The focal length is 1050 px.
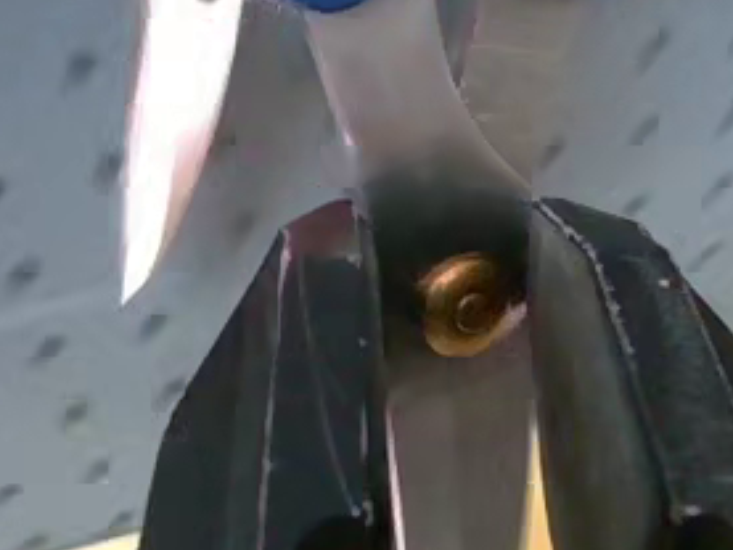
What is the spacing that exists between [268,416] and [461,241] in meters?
0.035

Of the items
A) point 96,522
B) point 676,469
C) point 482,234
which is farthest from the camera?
point 96,522

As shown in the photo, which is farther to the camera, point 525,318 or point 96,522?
point 96,522

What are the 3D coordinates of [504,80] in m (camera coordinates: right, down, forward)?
(0.013, -0.018, 0.094)

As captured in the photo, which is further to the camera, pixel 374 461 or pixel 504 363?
pixel 504 363

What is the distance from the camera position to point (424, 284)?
0.328 feet

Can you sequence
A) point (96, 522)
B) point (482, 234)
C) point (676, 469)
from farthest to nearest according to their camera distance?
1. point (96, 522)
2. point (482, 234)
3. point (676, 469)

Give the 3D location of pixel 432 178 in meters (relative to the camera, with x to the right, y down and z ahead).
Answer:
(0.006, -0.009, 0.095)

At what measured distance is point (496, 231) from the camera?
0.100 m

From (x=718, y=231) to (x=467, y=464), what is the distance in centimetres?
21.1

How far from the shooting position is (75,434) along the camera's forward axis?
286mm

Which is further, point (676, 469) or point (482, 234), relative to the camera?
point (482, 234)

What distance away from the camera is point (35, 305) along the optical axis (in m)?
0.249

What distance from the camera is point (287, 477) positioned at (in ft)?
0.221

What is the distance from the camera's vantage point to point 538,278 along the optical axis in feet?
0.320

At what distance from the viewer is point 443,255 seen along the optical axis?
10.0 centimetres

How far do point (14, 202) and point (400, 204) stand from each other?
0.497 feet

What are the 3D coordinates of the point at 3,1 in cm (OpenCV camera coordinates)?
(-6.8, -5.2, 19.1)

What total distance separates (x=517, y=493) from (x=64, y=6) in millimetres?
132

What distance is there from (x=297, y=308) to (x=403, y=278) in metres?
0.021

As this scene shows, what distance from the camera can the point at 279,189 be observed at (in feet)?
0.791

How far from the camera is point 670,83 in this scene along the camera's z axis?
0.253 m
